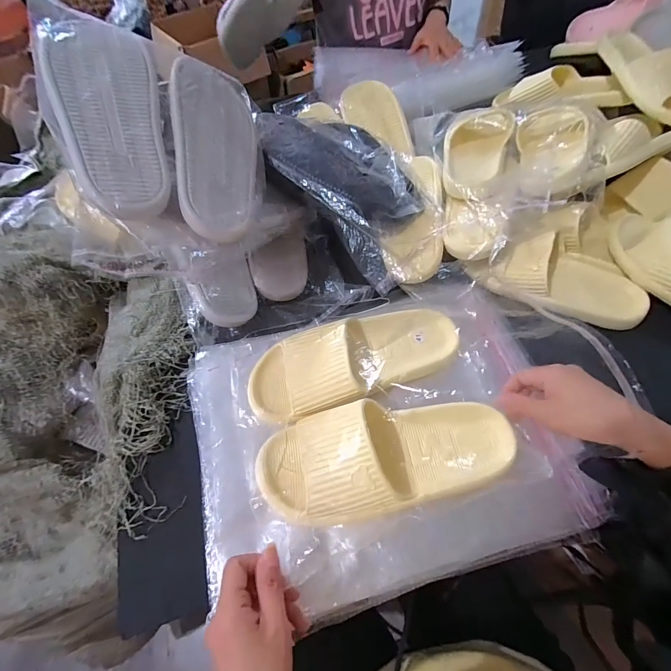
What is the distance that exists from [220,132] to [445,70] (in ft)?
1.968

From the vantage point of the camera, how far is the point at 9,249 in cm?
52.0

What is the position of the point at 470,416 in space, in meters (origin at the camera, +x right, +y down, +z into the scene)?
(0.146, 0.088, 0.373)

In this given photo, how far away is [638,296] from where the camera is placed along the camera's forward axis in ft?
1.572

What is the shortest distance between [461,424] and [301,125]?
1.635ft

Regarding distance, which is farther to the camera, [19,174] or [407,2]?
[407,2]

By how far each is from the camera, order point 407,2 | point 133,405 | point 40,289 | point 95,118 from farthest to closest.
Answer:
1. point 407,2
2. point 40,289
3. point 133,405
4. point 95,118

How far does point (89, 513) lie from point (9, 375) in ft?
0.785

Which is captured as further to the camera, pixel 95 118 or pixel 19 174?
pixel 19 174

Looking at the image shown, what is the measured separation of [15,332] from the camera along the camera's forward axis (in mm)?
554

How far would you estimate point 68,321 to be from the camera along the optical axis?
22.07 inches

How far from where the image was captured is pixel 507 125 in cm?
54.7

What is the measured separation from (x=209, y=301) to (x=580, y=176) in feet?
1.702

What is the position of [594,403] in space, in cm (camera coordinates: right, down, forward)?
(23.5, 6.2, 31.3)

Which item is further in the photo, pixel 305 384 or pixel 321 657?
pixel 321 657

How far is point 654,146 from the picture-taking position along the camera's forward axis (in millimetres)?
529

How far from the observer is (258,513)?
34.6 cm

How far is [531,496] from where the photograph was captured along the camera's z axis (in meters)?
0.347

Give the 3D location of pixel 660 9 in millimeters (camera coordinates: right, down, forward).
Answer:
(628, -631, 667)

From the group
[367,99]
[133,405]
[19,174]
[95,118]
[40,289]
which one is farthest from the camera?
[19,174]

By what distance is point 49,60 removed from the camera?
1.189ft

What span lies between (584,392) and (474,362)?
0.127 m

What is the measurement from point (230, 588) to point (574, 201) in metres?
0.603
